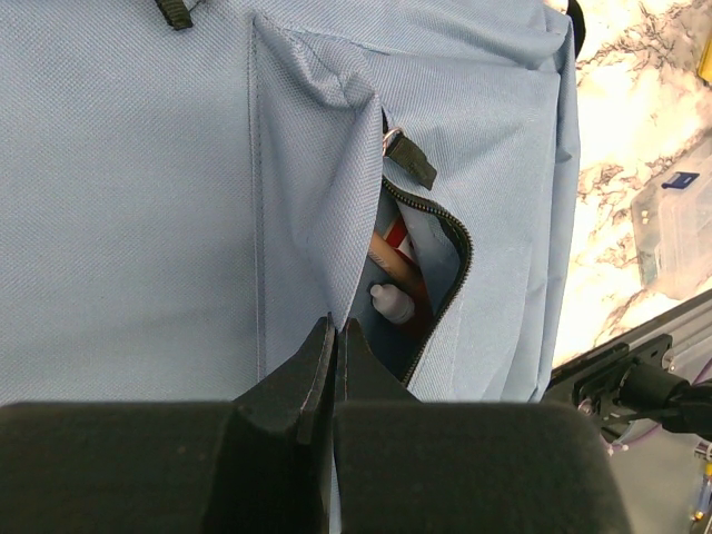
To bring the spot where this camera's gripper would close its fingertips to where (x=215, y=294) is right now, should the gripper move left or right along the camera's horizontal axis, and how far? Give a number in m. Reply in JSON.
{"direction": "left", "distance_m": 0.052}

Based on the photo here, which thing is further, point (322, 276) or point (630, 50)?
point (630, 50)

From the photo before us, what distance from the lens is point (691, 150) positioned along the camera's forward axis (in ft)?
1.690

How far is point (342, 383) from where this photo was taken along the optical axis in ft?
0.294

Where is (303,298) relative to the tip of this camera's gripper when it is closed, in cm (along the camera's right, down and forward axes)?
(-1.5, -0.9, 1.9)

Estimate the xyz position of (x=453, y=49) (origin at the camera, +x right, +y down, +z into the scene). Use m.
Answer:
(0.045, -0.107, 0.208)

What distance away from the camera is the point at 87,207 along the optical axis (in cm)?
15.0

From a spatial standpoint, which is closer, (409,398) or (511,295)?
(409,398)

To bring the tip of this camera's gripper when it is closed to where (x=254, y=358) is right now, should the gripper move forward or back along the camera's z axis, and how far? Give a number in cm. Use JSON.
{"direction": "forward", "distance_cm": 4.2}

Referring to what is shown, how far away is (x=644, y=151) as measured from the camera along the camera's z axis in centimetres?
46.9

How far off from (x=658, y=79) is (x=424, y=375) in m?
0.459

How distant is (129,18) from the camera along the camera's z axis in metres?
0.138

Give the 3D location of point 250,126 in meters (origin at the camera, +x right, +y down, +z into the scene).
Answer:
(-0.040, -0.054, 0.160)

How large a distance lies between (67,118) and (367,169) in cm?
9.9

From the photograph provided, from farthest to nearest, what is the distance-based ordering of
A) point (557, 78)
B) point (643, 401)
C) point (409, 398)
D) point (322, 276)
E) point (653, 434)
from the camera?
point (653, 434) → point (643, 401) → point (557, 78) → point (322, 276) → point (409, 398)

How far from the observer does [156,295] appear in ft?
0.552

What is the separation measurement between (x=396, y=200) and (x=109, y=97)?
0.350ft

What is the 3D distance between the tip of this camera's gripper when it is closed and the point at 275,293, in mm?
41

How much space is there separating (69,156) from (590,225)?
0.458 meters

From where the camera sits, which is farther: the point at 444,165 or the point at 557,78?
the point at 557,78

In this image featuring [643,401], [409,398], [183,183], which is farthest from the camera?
[643,401]

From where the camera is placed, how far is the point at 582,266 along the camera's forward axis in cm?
46.4

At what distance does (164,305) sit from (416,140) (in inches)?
4.79

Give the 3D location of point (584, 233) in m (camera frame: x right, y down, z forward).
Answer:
(0.235, -0.041, 0.452)

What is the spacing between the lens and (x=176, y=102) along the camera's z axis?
0.492 feet

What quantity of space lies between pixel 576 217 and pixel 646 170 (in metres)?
0.122

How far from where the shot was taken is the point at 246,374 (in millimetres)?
191
